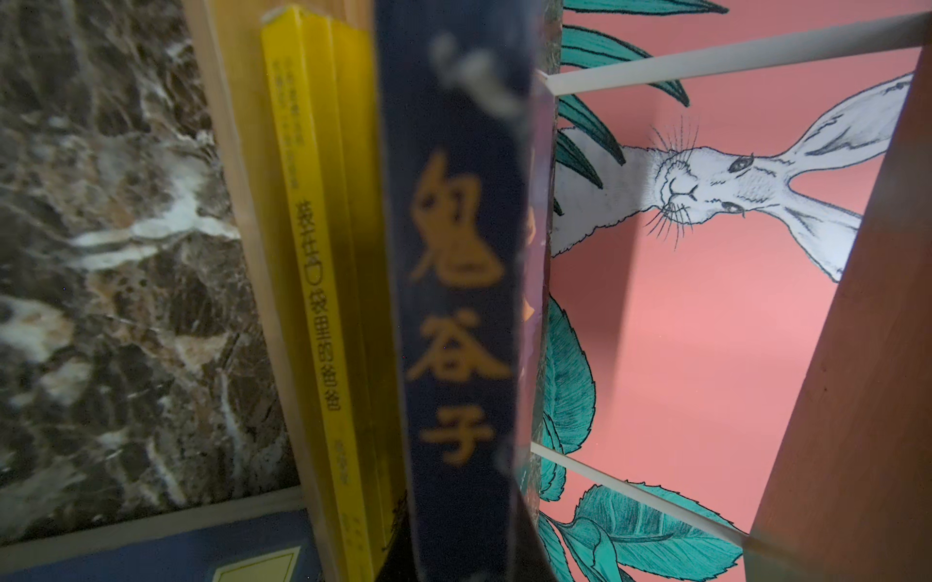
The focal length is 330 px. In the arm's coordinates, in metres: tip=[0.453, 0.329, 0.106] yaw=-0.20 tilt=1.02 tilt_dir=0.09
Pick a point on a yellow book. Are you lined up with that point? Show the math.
Yellow book: pixel (323, 282)
Going straight down, the gripper lands at: (288, 403)
Offset right in the picture: about -0.014 m (measured in the arm's xy plane; from this camera angle, the point appears right of the landing spot)
Offset up in the picture: about 0.056 m
Picture right, in the arm's axes = (cos(yaw), sin(yaw)) = (cos(-0.20), sin(-0.20)) = (0.980, -0.199)
Picture up, in the arm's axes = (-sin(yaw), cos(yaw)) = (0.199, 0.980)
Move = offset right * picture right + offset up * picture up = -0.014 * (0.980, -0.199) + 0.056 * (0.199, 0.980) = (-0.003, 0.058) m
Target = tip + move = (0.453, 0.329) + (-0.003, 0.058) = (0.450, 0.387) m
Length of the move = sqrt((-0.003)^2 + 0.058^2) = 0.058 m
Lined up (within 0.02 m)? 0.058 >= 0.02, so no
